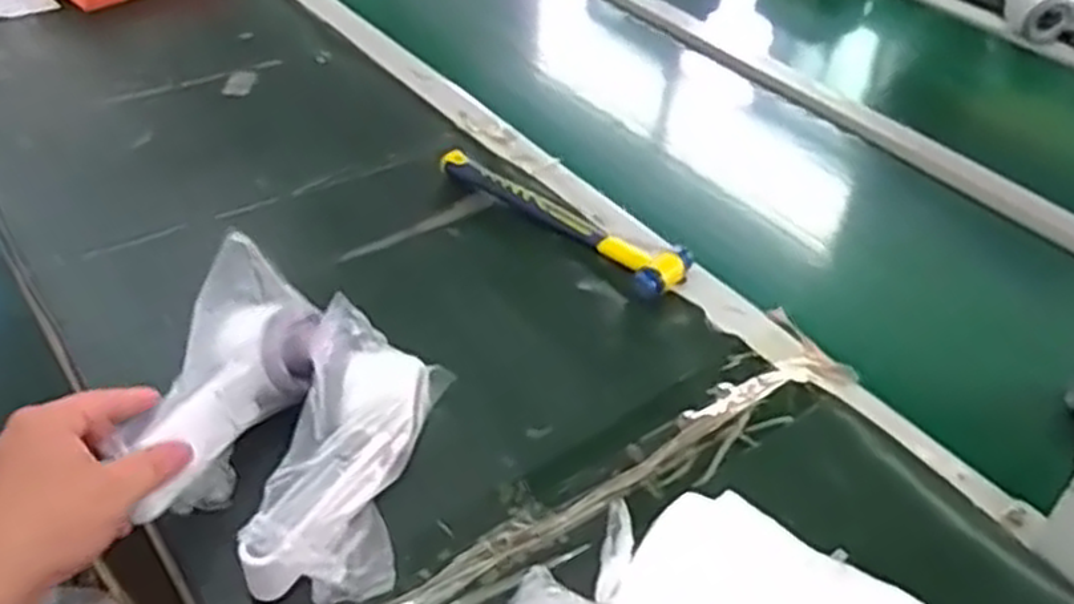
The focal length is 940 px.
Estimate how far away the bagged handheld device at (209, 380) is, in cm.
55.8
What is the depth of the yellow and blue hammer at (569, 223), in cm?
78.5
